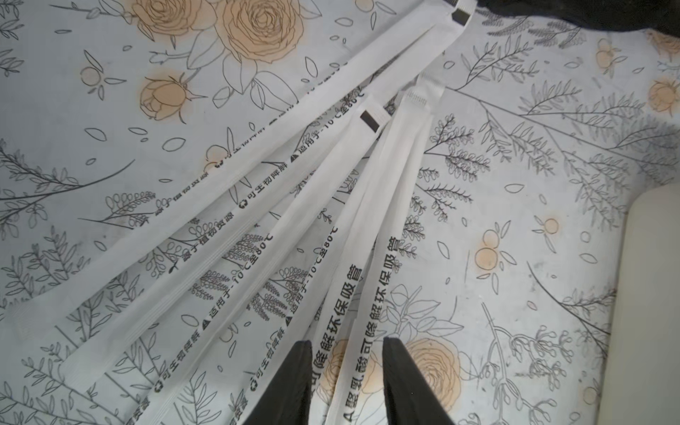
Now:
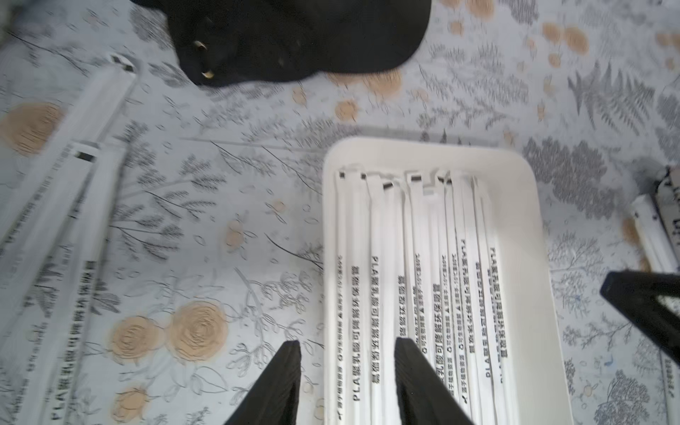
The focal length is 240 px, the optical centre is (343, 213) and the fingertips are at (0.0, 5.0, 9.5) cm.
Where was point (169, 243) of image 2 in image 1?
[406, 245]
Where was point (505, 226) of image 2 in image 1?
out of view
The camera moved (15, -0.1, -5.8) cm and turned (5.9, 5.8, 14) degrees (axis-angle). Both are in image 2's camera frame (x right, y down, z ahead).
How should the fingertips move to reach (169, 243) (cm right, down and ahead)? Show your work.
In image 1: (406, 245)
Lens distortion: small
With the camera's turn undone = (406, 245) rotated by (-5.9, -5.8, -14) degrees = (390, 256)
Parallax in x = 390 − 169 = 221 px
Pixels from centre = 390 − 343 = 47 px
Depth = (focal length × move right − pixels from centre × move ahead) / parallax = (240 × 15 − 47 × (-5.8)) / 221 = (3600 − (-272.6)) / 221 = 3872.6 / 221 = 17.5 cm
Right of the camera = (x − centre x) × depth / focal length = (169 − 343) × 17.5 / 240 = -12.7 cm
Down from the camera = (y − centre y) × depth / focal length = (243 − 213) × 17.5 / 240 = 2.2 cm
From the fingertips = (right, down, depth) − fingertips = (-12.7, 2.2, 17.5) − (0.0, 5.0, 9.5) = (-12.7, -2.8, 8.0) cm
Would closing now pinch that exact spot? no
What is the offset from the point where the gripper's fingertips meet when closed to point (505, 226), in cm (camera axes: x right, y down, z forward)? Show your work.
In image 1: out of view, so can't triangulate
Depth by eye ≈ 22.6 cm
Right of the camera ≈ 15.4 cm
Down from the camera ≈ 1.1 cm
From the fingertips = (right, down, depth) − fingertips = (15.4, 1.1, 22.6) − (0.0, 5.0, 9.5) = (15.4, -3.9, 13.1) cm
Would closing now pinch that exact spot? no
